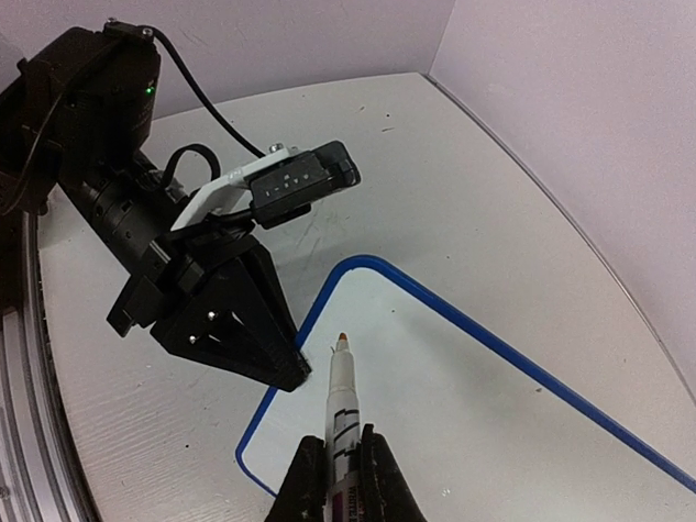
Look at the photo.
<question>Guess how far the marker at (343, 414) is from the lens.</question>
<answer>~10.0 centimeters</answer>
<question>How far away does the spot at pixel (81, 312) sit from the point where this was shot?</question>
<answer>~31.5 centimeters</answer>
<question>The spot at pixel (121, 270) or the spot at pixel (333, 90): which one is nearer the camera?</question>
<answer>the spot at pixel (121, 270)</answer>
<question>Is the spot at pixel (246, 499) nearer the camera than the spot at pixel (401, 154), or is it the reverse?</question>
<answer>the spot at pixel (246, 499)</answer>
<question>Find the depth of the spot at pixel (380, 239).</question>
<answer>~43.8 centimeters</answer>
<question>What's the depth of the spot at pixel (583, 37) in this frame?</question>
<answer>~42.8 centimeters</answer>
